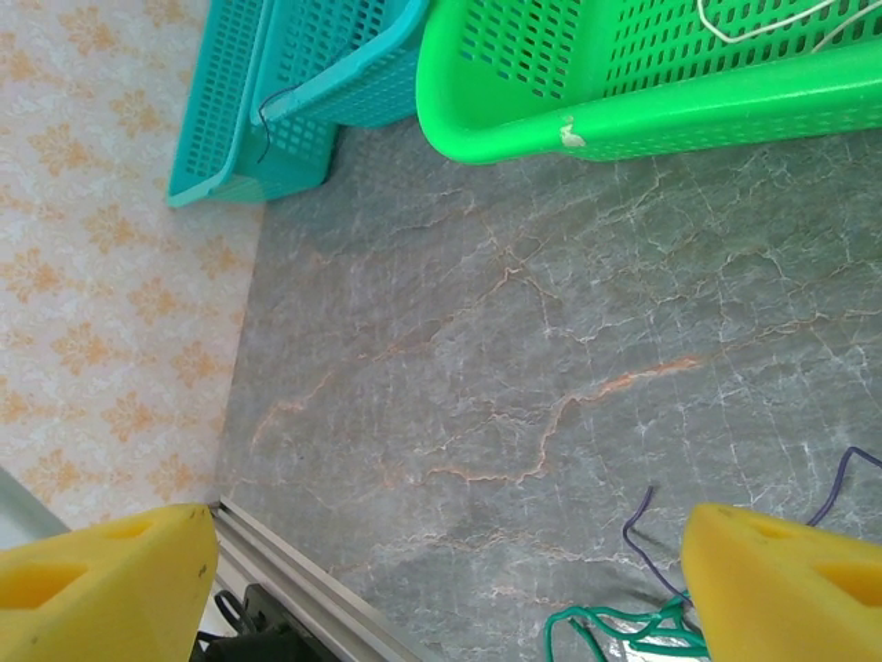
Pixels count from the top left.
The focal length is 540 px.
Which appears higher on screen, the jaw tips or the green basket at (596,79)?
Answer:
The green basket at (596,79) is higher in the image.
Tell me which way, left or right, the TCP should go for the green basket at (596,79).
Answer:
For the green basket at (596,79), it's right.
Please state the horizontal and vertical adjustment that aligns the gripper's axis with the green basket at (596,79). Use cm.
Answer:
You'd move 8.6 centimetres right and 6.5 centimetres up.
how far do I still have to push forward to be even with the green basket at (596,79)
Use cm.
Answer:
27.1 centimetres ahead.
